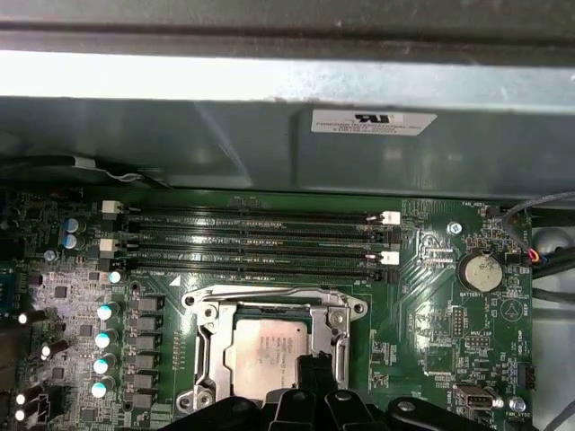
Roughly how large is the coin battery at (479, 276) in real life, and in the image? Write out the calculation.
True span ≈ 2.1 cm
Endpoints: (478, 291), (482, 252)
Span in the image = √((482 - 478)² + (291 - 252)²) = 39 px
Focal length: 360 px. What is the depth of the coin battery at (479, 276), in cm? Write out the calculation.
Distance = focal length × true span / span in the image = 360 × 2.1 / 39 = 19.4 cm
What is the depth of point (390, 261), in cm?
18.1
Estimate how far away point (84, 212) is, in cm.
20.4
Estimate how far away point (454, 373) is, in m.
0.19
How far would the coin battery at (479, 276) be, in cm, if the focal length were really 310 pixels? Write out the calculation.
Distance = focal length × true span / span in the image = 310 × 2.1 / 39 = 16.7 cm
